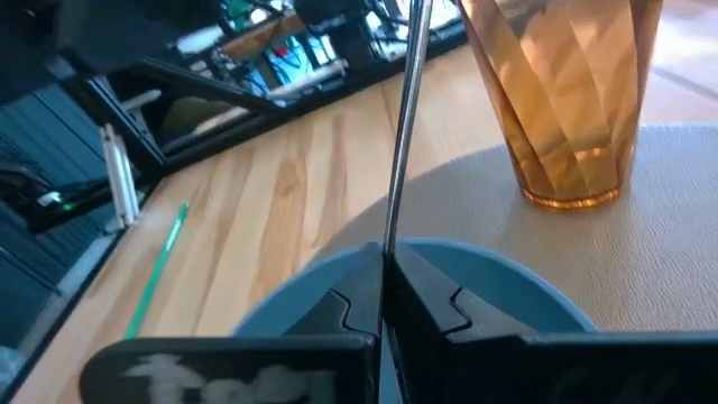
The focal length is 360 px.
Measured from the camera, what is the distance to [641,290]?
17.3 centimetres

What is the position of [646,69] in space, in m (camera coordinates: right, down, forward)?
(0.136, -0.062, 0.169)

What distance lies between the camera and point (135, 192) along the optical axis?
0.527 meters

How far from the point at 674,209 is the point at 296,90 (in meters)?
0.504

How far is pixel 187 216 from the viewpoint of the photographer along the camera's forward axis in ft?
1.449

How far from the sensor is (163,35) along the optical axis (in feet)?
0.454

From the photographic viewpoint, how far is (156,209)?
49.6cm

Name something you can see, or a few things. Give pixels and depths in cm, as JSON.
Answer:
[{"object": "bowl", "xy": [493, 269], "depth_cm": 13.4}]

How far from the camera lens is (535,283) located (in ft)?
0.392

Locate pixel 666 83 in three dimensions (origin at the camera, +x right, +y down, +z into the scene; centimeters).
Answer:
(23.3, -8.8, 27.1)

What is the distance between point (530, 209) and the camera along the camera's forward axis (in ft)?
0.777

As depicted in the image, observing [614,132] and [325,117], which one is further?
[325,117]

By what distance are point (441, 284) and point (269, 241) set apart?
10.68 inches

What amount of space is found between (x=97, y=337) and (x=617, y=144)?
42.7cm

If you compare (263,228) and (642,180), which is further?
(263,228)

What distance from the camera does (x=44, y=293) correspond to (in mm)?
2283

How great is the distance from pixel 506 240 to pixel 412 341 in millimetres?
166

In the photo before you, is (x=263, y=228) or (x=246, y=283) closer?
(x=246, y=283)
